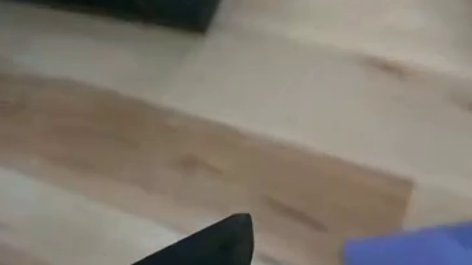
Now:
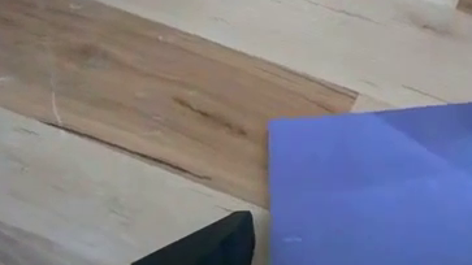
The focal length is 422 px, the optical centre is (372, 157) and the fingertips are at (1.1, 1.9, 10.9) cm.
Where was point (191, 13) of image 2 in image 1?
[269, 117]
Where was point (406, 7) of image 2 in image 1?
[454, 88]
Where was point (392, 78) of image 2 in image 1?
[446, 164]
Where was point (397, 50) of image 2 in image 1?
[449, 134]
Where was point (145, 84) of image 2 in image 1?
[238, 187]
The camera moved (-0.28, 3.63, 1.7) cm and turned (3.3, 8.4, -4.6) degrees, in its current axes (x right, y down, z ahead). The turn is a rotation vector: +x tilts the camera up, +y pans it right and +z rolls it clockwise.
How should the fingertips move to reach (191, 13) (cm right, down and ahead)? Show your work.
Same point in image 1: (269, 117)
Lens distortion: small
Without the rotation = (269, 117) rotated by (-3.3, -8.4, 4.6) degrees = (204, 129)
Disparity in y = 129 - 13 = 116 px
Pixels from centre = 129 - 157 = -28 px
Depth = (focal length * move down - pixels from centre * move ahead) / disparity = (422 * 3.63 - (-28) * 1.7) / 116 = (1531.86 - (-47.6)) / 116 = 1579.46 / 116 = 13.6 cm
Right of the camera = (x - centre x) * depth / focal length = (191 - 372) * 13.6 / 422 = -5.8 cm
Down from the camera = (y - centre y) * depth / focal length = (13 - 157) * 13.6 / 422 = -4.6 cm
From the fingertips = (right, down, depth) - fingertips = (-5.8, -4.6, 13.6) - (1.1, 1.9, 10.9) = (-6.9, -6.5, 2.7) cm
Is that point where the fingertips would close? no
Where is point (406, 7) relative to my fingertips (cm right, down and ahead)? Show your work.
Same point in image 1: (454, 88)
Lens distortion: small
Without the rotation = (454, 88) rotated by (-3.3, -8.4, 4.6) degrees = (395, 118)
Disparity in y = 118 - 7 = 111 px
Pixels from centre = 118 - 157 = -39 px
Depth = (focal length * move down - pixels from centre * move ahead) / disparity = (422 * 3.63 - (-39) * 1.7) / 111 = (1531.86 - (-66.3)) / 111 = 1598.16 / 111 = 14.4 cm
Right of the camera = (x - centre x) * depth / focal length = (406 - 372) * 14.4 / 422 = 1.2 cm
Down from the camera = (y - centre y) * depth / focal length = (7 - 157) * 14.4 / 422 = -5.1 cm
From the fingertips = (right, down, depth) - fingertips = (1.2, -5.1, 14.4) - (1.1, 1.9, 10.9) = (0.1, -7.0, 3.5) cm
Is that point where the fingertips would close? no
